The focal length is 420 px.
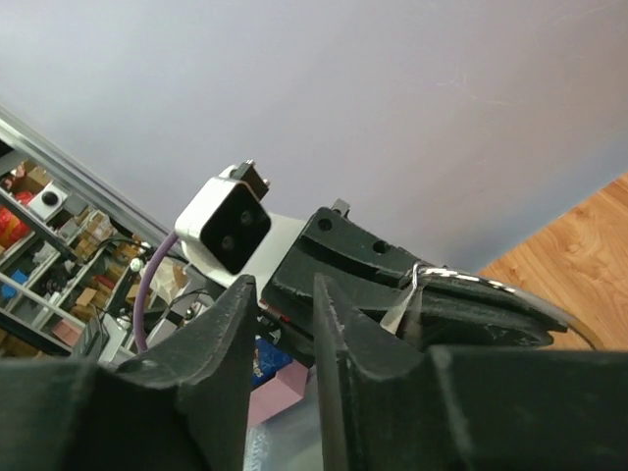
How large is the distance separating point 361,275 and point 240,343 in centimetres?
11.8

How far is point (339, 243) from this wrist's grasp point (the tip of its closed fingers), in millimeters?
77

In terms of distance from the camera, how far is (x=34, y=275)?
372.0cm

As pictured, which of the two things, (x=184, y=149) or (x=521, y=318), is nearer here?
(x=521, y=318)

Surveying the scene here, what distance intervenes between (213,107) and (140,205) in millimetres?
224

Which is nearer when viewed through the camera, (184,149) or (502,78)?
(502,78)

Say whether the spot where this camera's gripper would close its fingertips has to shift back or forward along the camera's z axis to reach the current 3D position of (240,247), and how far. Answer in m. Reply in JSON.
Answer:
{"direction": "forward", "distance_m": 0.082}

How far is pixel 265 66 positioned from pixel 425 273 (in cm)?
48.3

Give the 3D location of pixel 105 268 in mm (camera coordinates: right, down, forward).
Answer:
(-2017, 317, 3927)

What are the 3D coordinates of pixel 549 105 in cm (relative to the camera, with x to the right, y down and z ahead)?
(32.7, -18.2, 60.6)

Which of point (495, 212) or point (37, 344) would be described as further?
point (37, 344)

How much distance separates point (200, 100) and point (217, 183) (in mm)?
437

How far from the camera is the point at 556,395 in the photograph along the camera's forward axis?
0.110 ft

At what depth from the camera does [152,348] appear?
82 millimetres

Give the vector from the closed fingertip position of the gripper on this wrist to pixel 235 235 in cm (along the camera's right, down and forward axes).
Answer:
(-2.6, -1.7, 7.8)

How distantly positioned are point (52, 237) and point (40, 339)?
13.288 feet

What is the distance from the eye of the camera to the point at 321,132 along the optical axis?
63.6 cm

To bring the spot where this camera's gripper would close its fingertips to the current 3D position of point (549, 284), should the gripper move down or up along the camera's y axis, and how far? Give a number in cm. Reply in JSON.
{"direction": "down", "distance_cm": 4.7}

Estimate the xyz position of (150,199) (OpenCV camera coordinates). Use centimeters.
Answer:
(-28.1, -6.2, 70.2)

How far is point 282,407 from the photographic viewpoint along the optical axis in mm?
822

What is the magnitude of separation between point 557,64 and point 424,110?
177 mm

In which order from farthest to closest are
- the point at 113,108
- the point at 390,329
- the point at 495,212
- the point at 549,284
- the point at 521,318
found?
the point at 495,212 > the point at 113,108 > the point at 549,284 > the point at 390,329 > the point at 521,318

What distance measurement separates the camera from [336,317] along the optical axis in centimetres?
10.1

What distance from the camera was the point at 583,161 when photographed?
0.647 metres

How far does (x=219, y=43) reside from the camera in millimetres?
571

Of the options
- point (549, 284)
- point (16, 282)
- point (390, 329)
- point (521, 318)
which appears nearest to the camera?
point (521, 318)

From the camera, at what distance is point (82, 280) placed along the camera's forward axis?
3.854 metres
